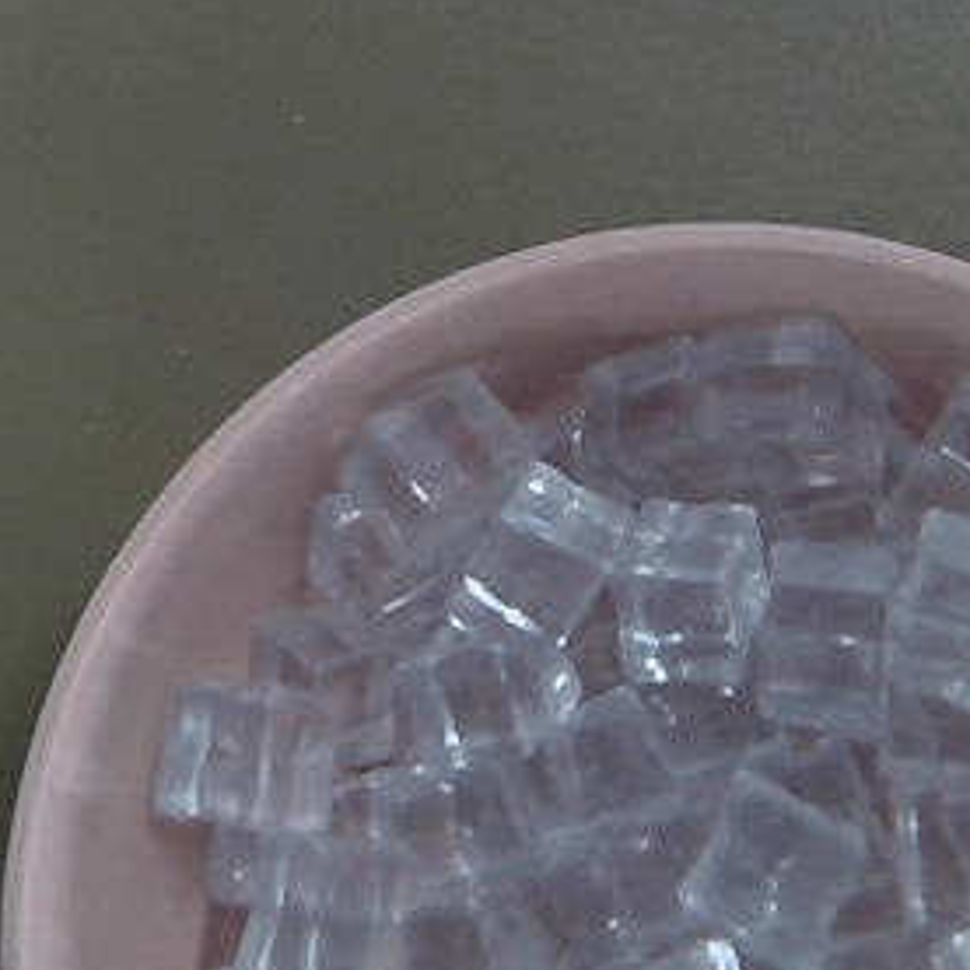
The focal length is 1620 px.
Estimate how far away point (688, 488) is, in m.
0.268
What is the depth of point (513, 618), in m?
0.268
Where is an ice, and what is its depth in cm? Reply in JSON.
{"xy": [691, 565], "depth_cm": 26.6}
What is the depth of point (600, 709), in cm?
26.9
